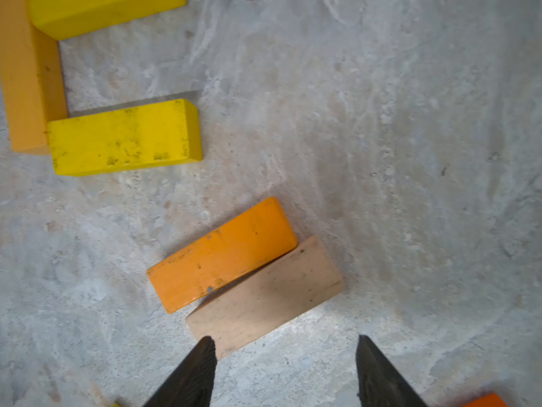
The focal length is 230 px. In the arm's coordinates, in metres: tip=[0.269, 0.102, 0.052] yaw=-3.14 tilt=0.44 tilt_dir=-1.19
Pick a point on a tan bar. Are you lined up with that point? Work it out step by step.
Tan bar: at (265, 296)
Where the gripper would land: (292, 313)
Error right in the picture ~ -0.015 m
Error up in the picture ~ 0.008 m
Picture right, in the arm's axes = (cos(yaw), sin(yaw)) = (cos(-3.14), sin(-3.14)) = (-1.000, -0.002)
Picture up, in the arm's axes = (-sin(yaw), cos(yaw)) = (0.002, -1.000)
Move = error right * picture right + error up * picture up = -0.015 * (-1.000, -0.002) + 0.008 * (0.002, -1.000) = (0.015, -0.008) m
Goal = tip + move = (0.269, 0.102) + (0.015, -0.008) = (0.284, 0.094) m
Distance to move = sqrt(0.015**2 + (-0.008)**2) = 0.017 m
Lined up (within 0.02 m)? 0.017 < 0.02, so yes
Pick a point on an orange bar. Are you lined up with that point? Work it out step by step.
Orange bar: at (222, 253)
Where the gripper would land: (292, 313)
Error right in the picture ~ -0.040 m
Error up in the picture ~ 0.029 m
Picture right, in the arm's axes = (cos(yaw), sin(yaw)) = (cos(-3.14), sin(-3.14)) = (-1.000, -0.002)
Picture up, in the arm's axes = (-sin(yaw), cos(yaw)) = (0.002, -1.000)
Move = error right * picture right + error up * picture up = -0.040 * (-1.000, -0.002) + 0.029 * (0.002, -1.000) = (0.040, -0.029) m
Goal = tip + move = (0.269, 0.102) + (0.040, -0.029) = (0.309, 0.073) m
Distance to move = sqrt(0.040**2 + (-0.029)**2) = 0.049 m
Lined up (within 0.02 m)? 0.049 >= 0.02, so no
